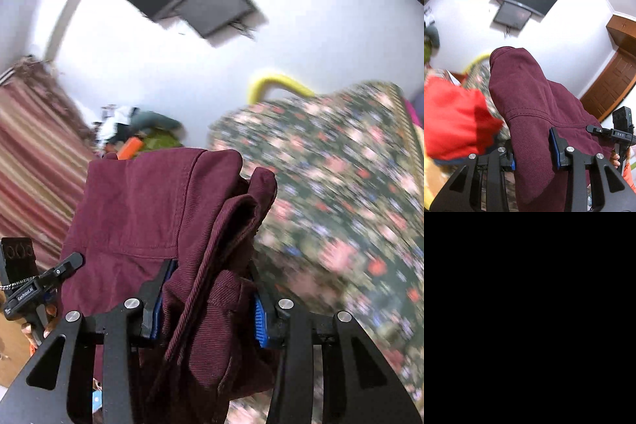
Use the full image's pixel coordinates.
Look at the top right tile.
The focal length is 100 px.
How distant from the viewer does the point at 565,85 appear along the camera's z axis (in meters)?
1.965

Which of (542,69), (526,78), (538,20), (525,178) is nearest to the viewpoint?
(525,178)

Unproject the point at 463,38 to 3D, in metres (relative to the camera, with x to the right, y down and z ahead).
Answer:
(-0.885, -0.859, 0.856)

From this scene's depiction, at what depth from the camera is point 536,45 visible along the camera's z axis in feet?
4.089

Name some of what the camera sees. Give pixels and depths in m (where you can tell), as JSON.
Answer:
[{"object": "large maroon garment", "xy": [526, 101], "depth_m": 0.114}, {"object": "wooden door", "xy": [616, 85], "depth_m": 1.472}, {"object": "wall-mounted screen", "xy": [511, 18]}, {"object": "red garment", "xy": [453, 117]}]

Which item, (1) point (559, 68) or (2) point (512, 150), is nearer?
(2) point (512, 150)

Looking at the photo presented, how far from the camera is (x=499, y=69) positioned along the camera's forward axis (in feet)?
0.479

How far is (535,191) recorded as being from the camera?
69mm

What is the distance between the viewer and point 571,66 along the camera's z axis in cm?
163.8

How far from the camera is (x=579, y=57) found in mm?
1527

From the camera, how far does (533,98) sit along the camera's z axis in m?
0.120

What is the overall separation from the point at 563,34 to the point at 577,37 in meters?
0.285

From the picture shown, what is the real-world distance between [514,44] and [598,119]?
1.587m

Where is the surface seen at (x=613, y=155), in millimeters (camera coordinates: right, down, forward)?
(233, 142, 184)

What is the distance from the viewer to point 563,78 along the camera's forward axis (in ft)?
5.949

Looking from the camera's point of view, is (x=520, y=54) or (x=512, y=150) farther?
(x=520, y=54)

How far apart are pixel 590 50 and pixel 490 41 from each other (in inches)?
68.49

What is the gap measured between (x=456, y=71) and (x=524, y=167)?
164.1 cm
